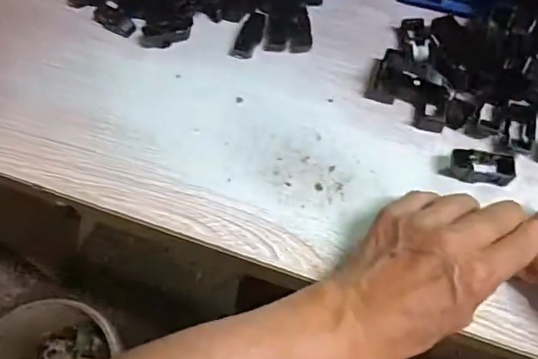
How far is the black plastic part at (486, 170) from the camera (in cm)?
40.8
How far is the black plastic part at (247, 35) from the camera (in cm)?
48.6
